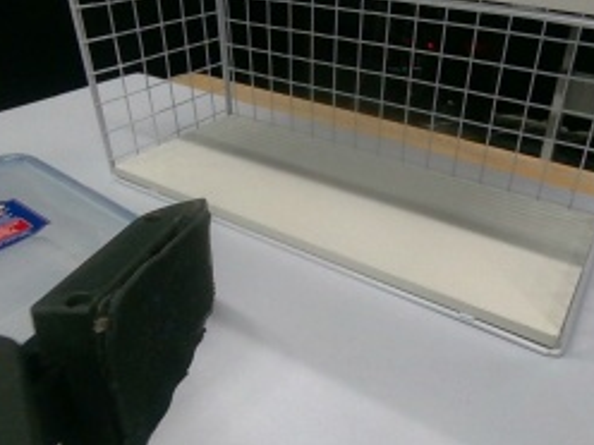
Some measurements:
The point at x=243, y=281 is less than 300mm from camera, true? No.
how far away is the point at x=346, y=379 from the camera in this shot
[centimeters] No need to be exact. 29cm.
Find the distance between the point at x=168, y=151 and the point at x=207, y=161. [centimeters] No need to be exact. 5cm.
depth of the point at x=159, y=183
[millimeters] 457mm.
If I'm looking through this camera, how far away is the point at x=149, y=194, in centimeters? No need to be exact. 46cm.
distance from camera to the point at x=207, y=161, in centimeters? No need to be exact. 49cm.
